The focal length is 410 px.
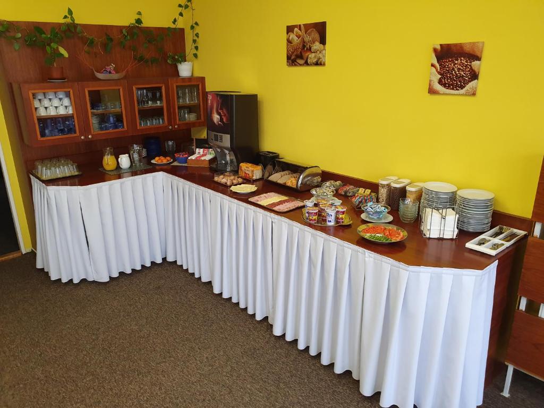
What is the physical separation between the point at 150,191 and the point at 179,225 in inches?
13.5

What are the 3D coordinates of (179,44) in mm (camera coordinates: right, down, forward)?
(-848, -1468, 3799)

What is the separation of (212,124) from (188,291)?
1.26m

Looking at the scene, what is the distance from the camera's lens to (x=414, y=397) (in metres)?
1.88

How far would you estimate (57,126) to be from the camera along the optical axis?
9.84 ft

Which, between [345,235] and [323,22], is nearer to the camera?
[345,235]

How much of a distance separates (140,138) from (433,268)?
289 centimetres

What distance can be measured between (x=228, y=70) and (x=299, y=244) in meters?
1.90

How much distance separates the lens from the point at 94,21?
3.29 metres

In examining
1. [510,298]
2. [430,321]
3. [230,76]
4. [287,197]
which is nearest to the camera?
[430,321]

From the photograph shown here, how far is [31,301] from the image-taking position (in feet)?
9.23

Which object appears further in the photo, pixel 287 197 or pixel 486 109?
pixel 287 197

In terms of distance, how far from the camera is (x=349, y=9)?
243cm

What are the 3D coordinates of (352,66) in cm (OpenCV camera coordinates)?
(49, -83, 250)

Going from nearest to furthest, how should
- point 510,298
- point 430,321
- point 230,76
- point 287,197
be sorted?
point 430,321
point 510,298
point 287,197
point 230,76

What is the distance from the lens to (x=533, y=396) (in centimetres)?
199

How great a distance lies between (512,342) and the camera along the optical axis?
1924 mm

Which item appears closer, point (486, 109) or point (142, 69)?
point (486, 109)

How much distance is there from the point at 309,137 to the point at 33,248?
8.43 ft

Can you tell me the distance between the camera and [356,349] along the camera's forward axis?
2016mm

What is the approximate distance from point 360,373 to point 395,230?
2.32 feet

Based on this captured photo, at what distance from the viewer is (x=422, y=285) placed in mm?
1677

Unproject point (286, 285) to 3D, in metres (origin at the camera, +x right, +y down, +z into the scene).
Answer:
(0.08, 0.46, 2.32)
